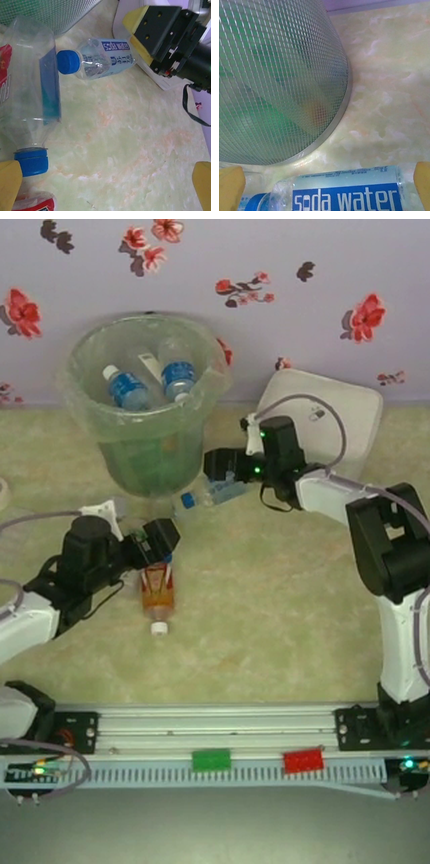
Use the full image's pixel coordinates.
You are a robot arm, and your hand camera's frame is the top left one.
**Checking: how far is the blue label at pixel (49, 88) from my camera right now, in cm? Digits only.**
18.1

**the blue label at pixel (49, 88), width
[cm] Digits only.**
2.0

